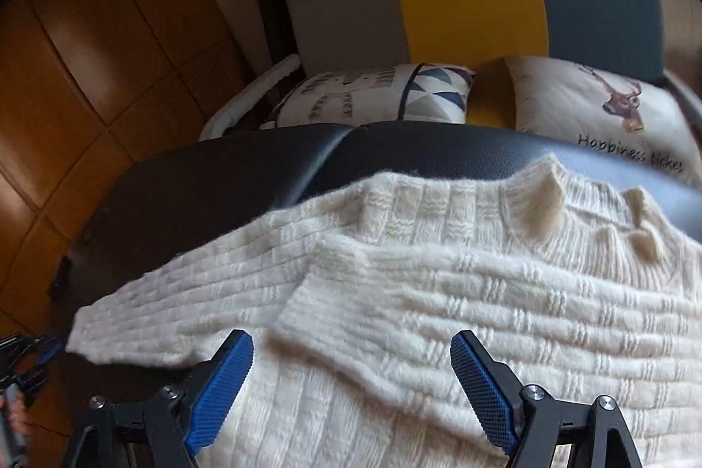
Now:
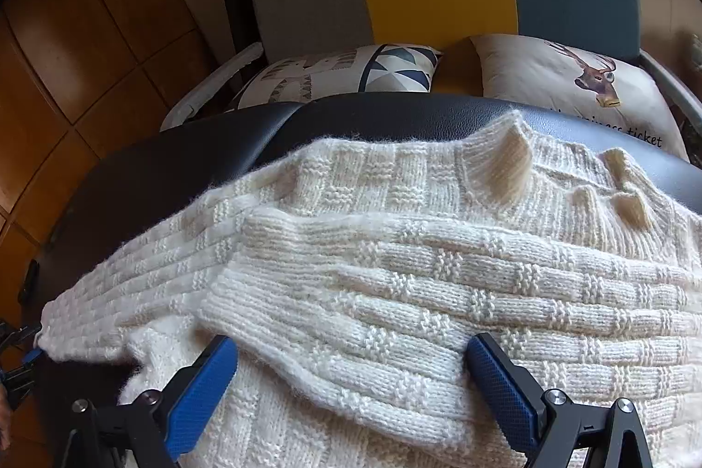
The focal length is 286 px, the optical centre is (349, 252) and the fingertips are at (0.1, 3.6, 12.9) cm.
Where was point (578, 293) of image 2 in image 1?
[595, 318]
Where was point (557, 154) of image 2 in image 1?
[585, 193]
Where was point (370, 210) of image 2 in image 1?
[429, 242]
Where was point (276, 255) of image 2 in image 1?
[350, 278]
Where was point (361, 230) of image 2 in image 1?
[424, 261]
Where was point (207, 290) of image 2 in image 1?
[282, 305]
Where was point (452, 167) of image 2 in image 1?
[497, 205]
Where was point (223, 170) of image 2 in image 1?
[277, 188]
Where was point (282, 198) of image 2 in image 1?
[348, 225]
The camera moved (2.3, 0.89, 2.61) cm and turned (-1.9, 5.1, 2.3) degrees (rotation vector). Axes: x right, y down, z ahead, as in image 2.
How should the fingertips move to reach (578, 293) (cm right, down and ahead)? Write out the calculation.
Same point in image 1: (595, 318)
Lens distortion: too large to triangulate
Estimated depth ≈ 9.6 cm
Right of the camera ≈ 10.2 cm
Down from the camera ≈ 1.8 cm
Offset = (right, down, depth) - fingertips = (10.2, 1.8, 9.6) - (0.1, 3.6, 12.9) = (10.1, -1.8, -3.3) cm
Would the fingertips close on that exact spot? no
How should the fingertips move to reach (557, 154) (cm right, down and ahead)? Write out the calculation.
Same point in image 1: (585, 193)
Lens distortion: too large to triangulate
Estimated depth ≈ 15.4 cm
Right of the camera ≈ 14.8 cm
Down from the camera ≈ -7.0 cm
Offset = (right, down, depth) - fingertips = (14.8, -7.0, 15.4) - (0.1, 3.6, 12.9) = (14.7, -10.6, 2.5) cm
Would the fingertips close on that exact spot? no
